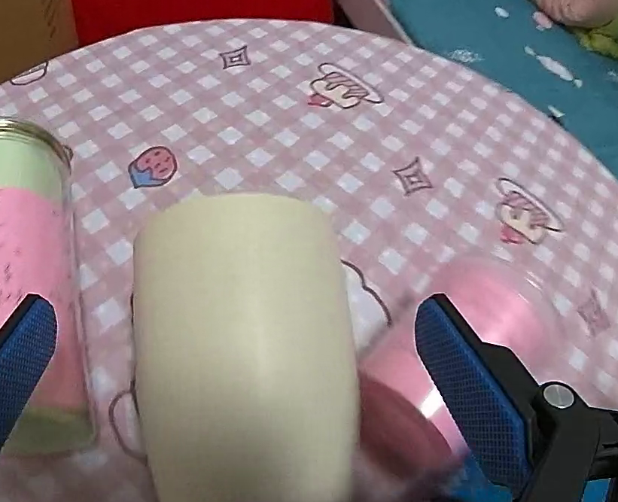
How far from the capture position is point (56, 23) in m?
0.809

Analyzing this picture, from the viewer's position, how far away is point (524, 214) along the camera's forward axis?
273mm

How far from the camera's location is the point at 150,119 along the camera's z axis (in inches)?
10.50

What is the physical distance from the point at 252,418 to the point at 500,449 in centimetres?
6.8

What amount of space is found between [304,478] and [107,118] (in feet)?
0.785

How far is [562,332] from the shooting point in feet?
0.755

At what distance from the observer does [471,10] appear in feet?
3.408

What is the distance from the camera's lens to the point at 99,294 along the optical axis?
201 mm

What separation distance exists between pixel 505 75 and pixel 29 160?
3.149 feet

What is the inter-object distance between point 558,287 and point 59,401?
0.256 metres

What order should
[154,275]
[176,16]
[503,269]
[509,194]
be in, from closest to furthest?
1. [154,275]
2. [503,269]
3. [509,194]
4. [176,16]

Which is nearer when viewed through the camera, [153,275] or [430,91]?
[153,275]

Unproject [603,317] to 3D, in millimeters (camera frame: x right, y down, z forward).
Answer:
(180, 48, 239)

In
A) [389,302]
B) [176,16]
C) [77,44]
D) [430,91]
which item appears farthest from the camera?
[176,16]

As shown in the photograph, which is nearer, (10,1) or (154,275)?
(154,275)

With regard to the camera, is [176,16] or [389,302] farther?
[176,16]

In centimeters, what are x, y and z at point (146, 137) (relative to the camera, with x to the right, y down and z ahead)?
(-9.6, -6.7, 25.7)

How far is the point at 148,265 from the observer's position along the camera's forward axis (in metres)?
0.146

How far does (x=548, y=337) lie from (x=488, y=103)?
0.227 metres

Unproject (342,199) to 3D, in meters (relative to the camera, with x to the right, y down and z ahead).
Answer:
(0.019, -0.029, 0.257)

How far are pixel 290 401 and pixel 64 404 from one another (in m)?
0.073

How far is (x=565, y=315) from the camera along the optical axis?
23.7 centimetres

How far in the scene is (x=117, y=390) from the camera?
0.179 metres
